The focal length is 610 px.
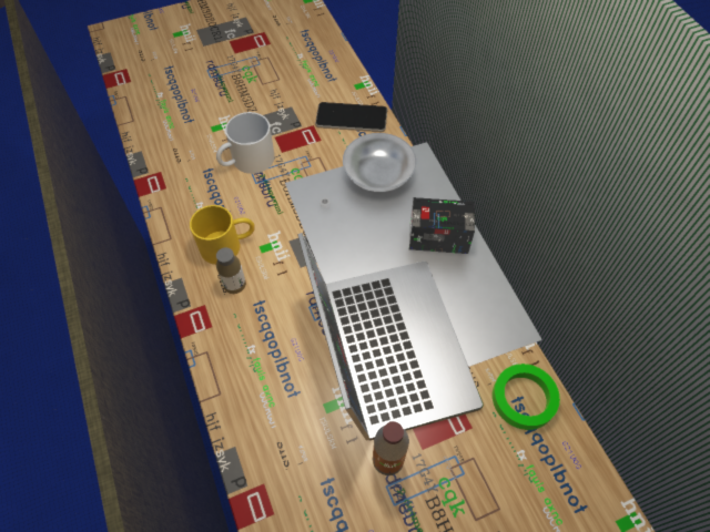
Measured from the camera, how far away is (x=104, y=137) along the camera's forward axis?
2.617m

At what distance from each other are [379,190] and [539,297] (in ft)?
2.272

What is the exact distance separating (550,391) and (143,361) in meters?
0.893

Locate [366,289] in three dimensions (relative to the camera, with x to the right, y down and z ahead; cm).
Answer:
(2.2, 4.5, 115.0)

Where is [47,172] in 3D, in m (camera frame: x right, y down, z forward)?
(-0.570, -0.174, 1.137)

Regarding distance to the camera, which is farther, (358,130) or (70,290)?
(358,130)

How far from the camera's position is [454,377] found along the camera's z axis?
1.061 m

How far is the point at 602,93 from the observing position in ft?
3.864

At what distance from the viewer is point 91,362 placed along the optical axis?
953 millimetres

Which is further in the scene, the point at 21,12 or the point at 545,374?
the point at 21,12

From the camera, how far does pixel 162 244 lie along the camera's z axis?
122.0cm

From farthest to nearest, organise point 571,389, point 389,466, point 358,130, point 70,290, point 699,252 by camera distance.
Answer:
point 571,389
point 358,130
point 699,252
point 70,290
point 389,466

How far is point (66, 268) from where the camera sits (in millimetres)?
1028

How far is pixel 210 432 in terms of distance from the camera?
3.358 feet

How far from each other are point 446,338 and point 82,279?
2.156ft

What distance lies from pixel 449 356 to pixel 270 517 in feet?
1.308

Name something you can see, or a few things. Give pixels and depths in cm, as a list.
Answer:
- box (442,225): 114.5 cm
- phone (351,116): 139.0 cm
- laptop (393,347): 108.9 cm

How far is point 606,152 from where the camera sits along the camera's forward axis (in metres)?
1.227
